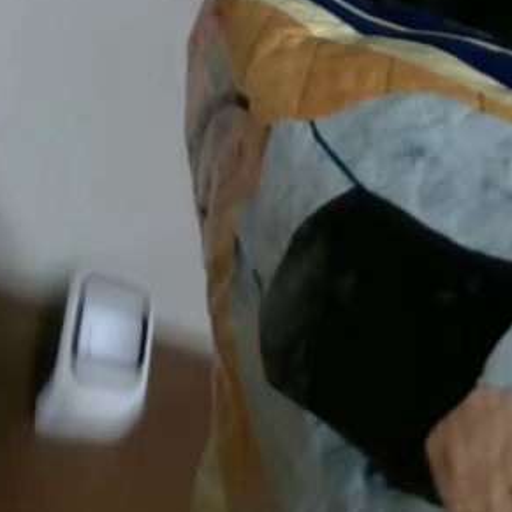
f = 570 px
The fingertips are 428 millimetres off the work surface.
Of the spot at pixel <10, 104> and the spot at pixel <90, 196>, the spot at pixel <90, 196> is lower.
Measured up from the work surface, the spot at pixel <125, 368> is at 65 millimetres.
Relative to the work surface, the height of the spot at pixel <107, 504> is 0 millimetres.
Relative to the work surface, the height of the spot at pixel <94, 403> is 48 millimetres.
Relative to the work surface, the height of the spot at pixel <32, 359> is 0 millimetres.
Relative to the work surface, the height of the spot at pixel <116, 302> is 84 millimetres.
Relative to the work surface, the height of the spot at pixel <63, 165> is 156 millimetres.
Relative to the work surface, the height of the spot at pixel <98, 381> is 62 millimetres.
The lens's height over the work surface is 494 millimetres.
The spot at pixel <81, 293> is 82 millimetres above the work surface.
